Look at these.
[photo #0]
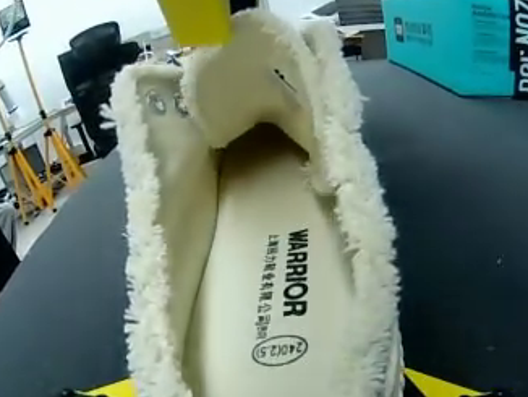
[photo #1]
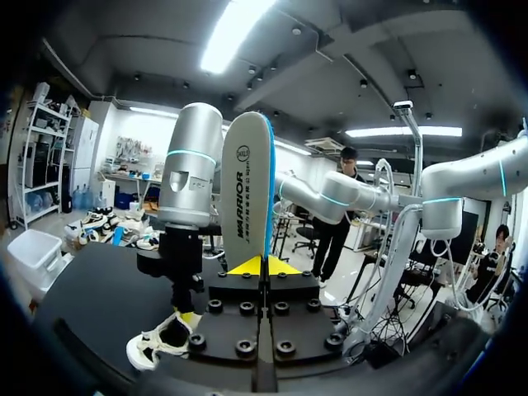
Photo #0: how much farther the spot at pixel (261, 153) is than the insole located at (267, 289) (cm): 5.8
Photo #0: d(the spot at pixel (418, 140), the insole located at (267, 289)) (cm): 22.8
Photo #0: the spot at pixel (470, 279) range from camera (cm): 13.1
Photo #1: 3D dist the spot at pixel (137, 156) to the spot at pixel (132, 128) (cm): 83.5
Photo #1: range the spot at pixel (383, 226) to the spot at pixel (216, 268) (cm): 368.8
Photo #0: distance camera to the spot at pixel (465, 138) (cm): 26.2
